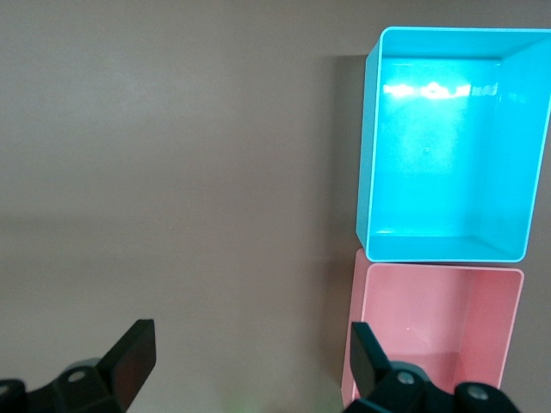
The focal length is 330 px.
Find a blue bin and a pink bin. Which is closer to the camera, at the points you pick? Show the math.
Blue bin: pixel (456, 99), depth ≈ 54.4 cm
Pink bin: pixel (442, 318), depth ≈ 62.2 cm
Comparison: 54.4 < 62.2
Answer: blue bin
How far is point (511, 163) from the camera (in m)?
0.513
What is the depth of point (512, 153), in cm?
51.1
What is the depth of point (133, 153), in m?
0.552
